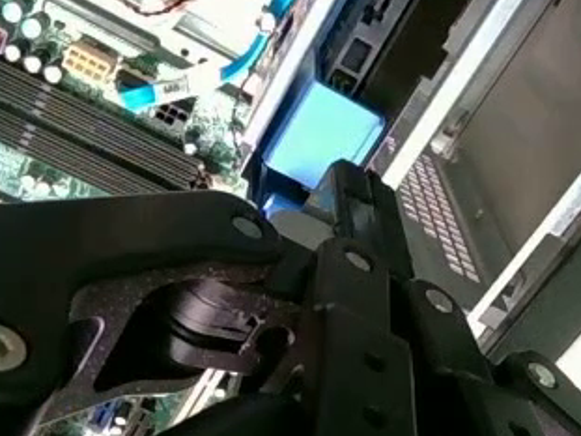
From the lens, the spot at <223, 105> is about 33.7 cm away.
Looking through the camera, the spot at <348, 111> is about 19.1 cm away.
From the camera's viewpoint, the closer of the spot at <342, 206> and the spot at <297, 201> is the spot at <342, 206>.
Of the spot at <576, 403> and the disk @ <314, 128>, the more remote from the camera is the disk @ <314, 128>.
